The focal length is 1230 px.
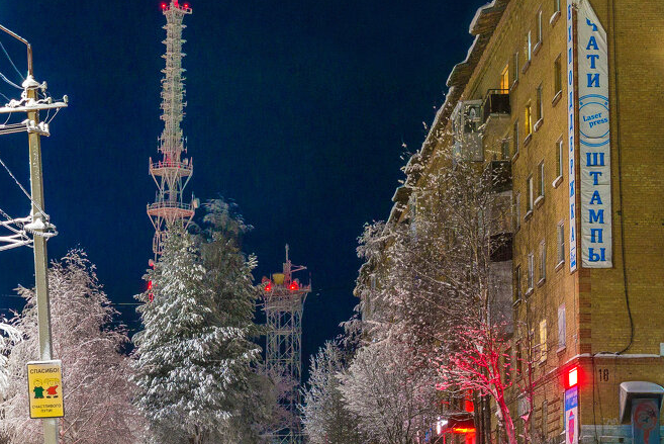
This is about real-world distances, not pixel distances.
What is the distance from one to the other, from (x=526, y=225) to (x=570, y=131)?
350 inches

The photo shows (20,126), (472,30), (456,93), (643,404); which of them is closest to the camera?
(20,126)

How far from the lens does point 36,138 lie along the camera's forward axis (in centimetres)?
2366

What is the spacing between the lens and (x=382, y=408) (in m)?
72.7

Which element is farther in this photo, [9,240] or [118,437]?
[118,437]

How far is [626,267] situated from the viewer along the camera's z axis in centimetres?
4040

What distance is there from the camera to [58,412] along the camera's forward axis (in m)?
22.4

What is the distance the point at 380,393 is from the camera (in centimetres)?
7289

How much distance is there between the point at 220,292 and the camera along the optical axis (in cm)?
5682

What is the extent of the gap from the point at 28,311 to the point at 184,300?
6958 mm

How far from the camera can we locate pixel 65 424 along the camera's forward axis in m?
52.0

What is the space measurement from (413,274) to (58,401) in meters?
28.5

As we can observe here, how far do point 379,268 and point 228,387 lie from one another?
515 inches

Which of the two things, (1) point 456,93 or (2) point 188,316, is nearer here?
(2) point 188,316

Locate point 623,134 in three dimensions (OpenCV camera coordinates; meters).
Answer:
(9.48, -2.87, 40.90)

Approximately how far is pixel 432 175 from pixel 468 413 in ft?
39.3

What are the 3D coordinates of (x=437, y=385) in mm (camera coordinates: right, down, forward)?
(4176, 6536, 49356)

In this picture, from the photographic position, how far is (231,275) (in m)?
57.5

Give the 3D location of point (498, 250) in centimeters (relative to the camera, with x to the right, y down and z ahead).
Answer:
(689, 118, 5150)

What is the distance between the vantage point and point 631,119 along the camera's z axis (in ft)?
134

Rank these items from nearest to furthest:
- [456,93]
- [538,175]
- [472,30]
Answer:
1. [538,175]
2. [472,30]
3. [456,93]

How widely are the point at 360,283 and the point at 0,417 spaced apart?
28.3m

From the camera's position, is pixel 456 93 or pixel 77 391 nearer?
pixel 77 391
